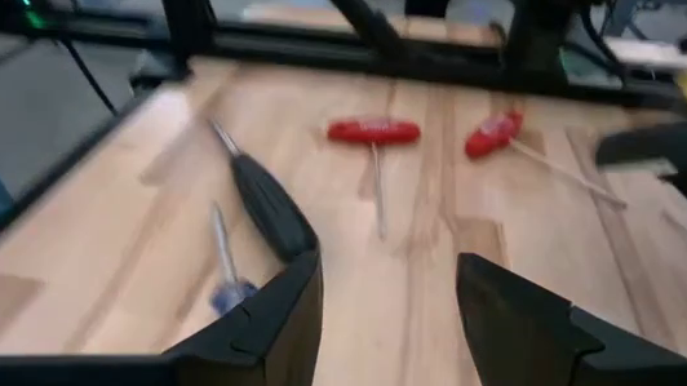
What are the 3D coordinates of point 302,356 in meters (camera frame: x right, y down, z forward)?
(-0.008, 0.032, 0.080)

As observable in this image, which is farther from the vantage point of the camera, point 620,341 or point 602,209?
point 602,209

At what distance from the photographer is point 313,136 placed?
35.5cm

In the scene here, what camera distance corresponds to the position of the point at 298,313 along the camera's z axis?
76mm

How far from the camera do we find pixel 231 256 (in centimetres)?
25.7

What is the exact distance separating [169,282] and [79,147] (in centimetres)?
16.6

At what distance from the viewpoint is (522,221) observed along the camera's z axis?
0.285m

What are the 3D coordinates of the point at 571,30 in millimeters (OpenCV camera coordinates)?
(215, -153, 387)

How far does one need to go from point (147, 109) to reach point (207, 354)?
374mm

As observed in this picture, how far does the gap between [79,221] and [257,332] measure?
26.8 cm

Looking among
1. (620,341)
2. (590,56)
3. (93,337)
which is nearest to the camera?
(620,341)

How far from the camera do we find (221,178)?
31.2cm

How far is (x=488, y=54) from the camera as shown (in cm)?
43.7

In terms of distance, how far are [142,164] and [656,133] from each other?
329 millimetres

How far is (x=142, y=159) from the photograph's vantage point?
327 millimetres

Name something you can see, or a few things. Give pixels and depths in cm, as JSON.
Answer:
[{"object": "black screwdriver", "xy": [267, 205], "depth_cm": 25.5}, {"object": "blue screwdriver", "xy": [230, 288], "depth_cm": 21.7}]

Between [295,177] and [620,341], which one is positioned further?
[295,177]

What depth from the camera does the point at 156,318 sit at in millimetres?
225
